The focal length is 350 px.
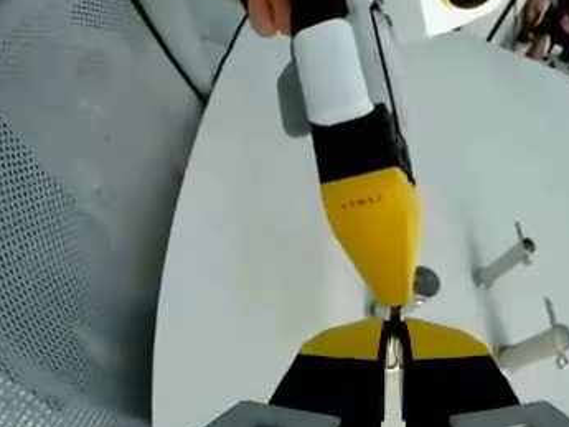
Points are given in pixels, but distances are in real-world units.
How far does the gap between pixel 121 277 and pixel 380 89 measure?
0.23 m

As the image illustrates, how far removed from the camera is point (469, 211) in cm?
28.6

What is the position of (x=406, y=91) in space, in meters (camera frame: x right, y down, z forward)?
(0.139, -0.142, 0.370)

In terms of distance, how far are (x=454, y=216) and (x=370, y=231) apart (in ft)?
0.71

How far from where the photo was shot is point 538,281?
9.97 inches

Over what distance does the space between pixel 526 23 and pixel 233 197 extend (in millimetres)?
2359

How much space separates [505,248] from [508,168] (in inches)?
4.42

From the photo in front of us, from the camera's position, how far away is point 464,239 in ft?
0.88

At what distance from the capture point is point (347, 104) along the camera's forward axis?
97 mm

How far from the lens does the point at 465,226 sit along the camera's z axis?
277mm

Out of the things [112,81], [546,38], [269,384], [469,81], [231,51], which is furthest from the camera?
[546,38]

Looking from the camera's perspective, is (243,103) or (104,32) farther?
(243,103)

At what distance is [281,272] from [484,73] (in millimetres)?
440

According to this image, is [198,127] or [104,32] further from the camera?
[198,127]

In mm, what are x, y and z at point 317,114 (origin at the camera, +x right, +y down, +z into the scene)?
(9, -30, 102)

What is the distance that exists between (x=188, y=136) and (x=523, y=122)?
0.42 metres

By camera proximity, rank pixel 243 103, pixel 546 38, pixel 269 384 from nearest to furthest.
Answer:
pixel 269 384 < pixel 243 103 < pixel 546 38

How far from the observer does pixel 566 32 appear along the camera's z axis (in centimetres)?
136.9

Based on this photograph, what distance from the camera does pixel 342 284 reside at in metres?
0.24

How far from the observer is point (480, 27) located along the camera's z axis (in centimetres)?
163.1

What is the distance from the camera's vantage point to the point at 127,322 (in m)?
0.23

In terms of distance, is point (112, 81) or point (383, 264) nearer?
point (383, 264)

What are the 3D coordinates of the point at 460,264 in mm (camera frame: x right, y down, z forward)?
(140, 45, 256)
